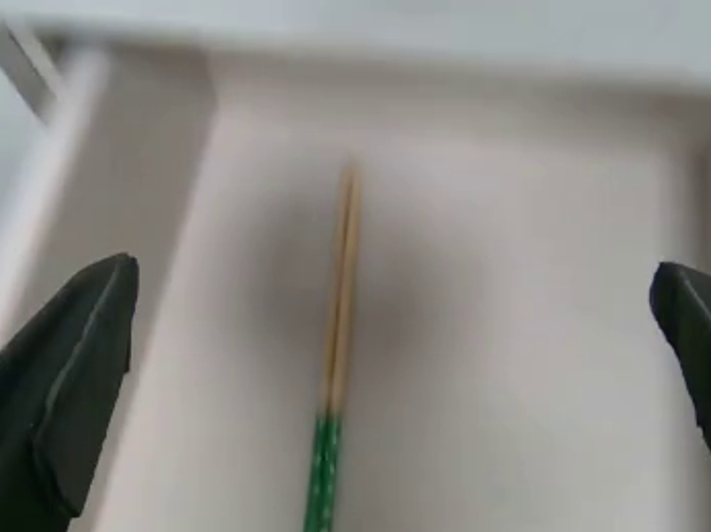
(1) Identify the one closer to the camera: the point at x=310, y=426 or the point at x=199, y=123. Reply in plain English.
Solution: Looking at the point at x=310, y=426 and the point at x=199, y=123, what sits nearer the lens is the point at x=310, y=426.
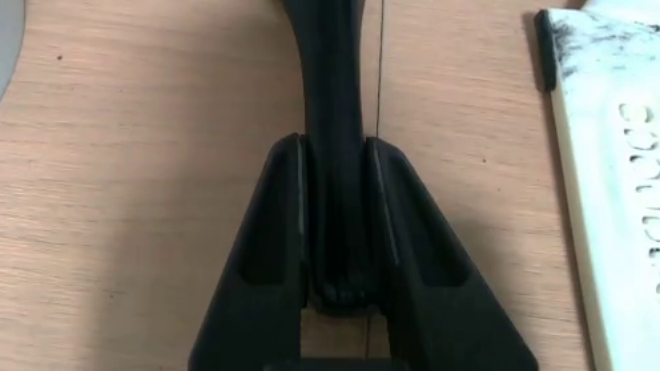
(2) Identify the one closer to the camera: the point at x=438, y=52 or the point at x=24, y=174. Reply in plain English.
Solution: Looking at the point at x=438, y=52 and the point at x=24, y=174, what sits nearer the lens is the point at x=24, y=174.
